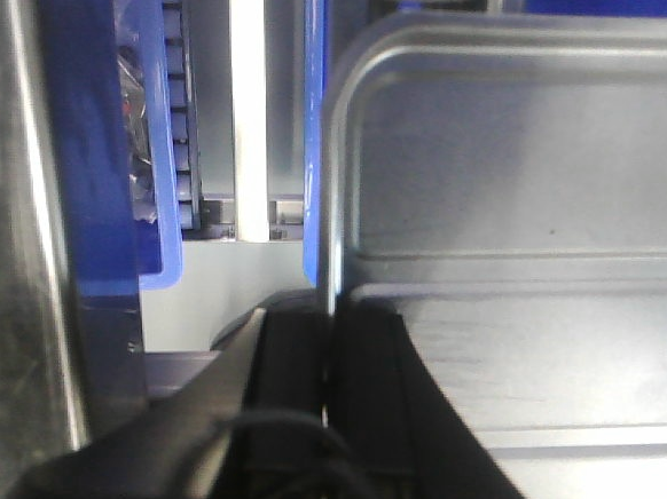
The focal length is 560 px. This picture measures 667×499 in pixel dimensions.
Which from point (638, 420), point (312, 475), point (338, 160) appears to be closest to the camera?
point (312, 475)

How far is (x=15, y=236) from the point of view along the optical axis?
0.098 m

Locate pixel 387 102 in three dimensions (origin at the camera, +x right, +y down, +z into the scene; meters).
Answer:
(0.010, -0.028, 0.105)

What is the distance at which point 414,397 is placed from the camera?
88 millimetres

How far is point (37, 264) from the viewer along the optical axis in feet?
0.332

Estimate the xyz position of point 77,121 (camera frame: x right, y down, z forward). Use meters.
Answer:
(-0.049, -0.024, 0.105)

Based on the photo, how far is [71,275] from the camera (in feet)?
0.349

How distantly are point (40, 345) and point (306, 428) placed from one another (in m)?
0.058

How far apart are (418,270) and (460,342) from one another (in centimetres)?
2.1

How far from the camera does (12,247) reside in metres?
0.099

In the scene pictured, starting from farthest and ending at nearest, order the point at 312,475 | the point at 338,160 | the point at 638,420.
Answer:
the point at 638,420
the point at 338,160
the point at 312,475

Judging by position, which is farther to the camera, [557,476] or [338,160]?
[557,476]

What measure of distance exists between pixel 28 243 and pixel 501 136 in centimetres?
9.0

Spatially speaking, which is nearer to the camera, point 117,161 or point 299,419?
point 299,419

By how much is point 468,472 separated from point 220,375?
0.133 ft

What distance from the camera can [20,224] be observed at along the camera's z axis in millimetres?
98

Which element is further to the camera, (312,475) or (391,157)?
(391,157)

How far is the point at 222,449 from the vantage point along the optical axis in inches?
2.78

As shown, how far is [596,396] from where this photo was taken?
0.137 meters

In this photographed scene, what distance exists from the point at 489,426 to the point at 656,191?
6.4 centimetres

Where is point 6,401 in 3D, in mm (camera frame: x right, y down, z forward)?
(-62, 29, 107)

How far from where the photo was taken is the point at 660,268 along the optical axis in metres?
0.128

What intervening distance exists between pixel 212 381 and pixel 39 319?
1.56 inches
